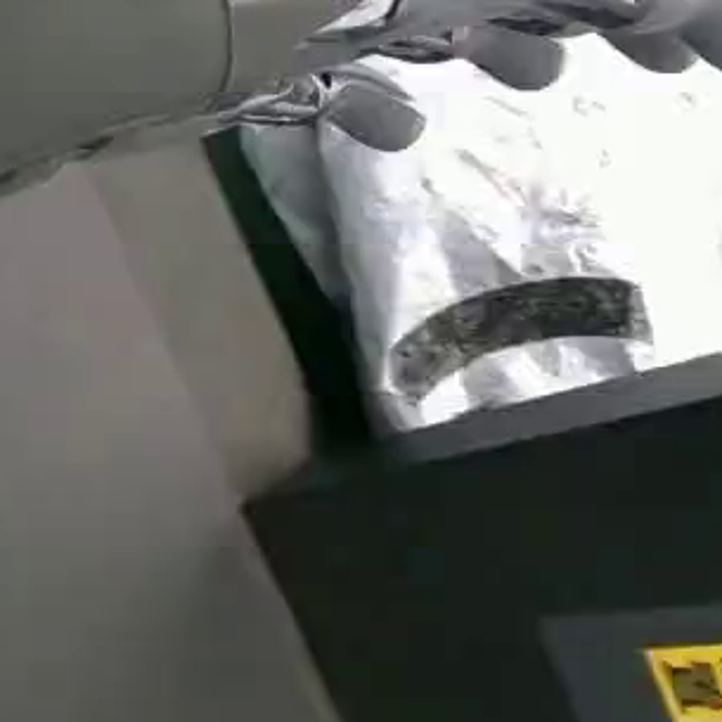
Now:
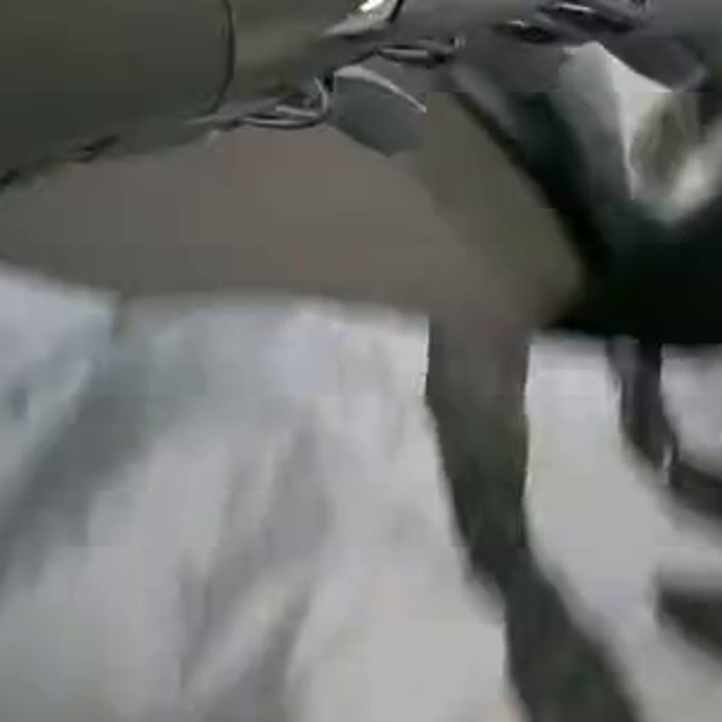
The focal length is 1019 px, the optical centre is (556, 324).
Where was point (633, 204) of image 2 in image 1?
[380, 405]
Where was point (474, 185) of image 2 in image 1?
[223, 349]
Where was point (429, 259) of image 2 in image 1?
[137, 419]
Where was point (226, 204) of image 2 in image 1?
out of view
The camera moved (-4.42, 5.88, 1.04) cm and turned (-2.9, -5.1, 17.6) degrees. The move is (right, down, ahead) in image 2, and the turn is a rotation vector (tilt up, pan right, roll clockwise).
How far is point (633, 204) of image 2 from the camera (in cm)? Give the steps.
Same point in image 1: (380, 405)
Lens distortion: small
With the camera's turn undone = (380, 405) rotated by (2.9, 5.1, -17.6) degrees = (496, 388)
Shift in y = 388 - 204 = 184 px
Pixels from centre = 388 - 324 = 64 px
Depth = (focal length × move down - pixels from centre × move ahead) / shift = (1019 × 5.88 - 64 × 1.04) / 184 = (5991.72 - 66.56) / 184 = 5925.16 / 184 = 32.2 cm
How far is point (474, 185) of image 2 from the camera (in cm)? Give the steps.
Same point in image 1: (223, 349)
Lens distortion: small
With the camera's turn undone = (223, 349) rotated by (2.9, 5.1, -17.6) degrees = (335, 382)
Shift in y = 382 - 185 = 197 px
Pixels from centre = 382 - 324 = 58 px
Depth = (focal length × move down - pixels from centre × move ahead) / shift = (1019 × 5.88 - 58 × 1.04) / 197 = (5991.72 - 60.32) / 197 = 5931.4 / 197 = 30.1 cm
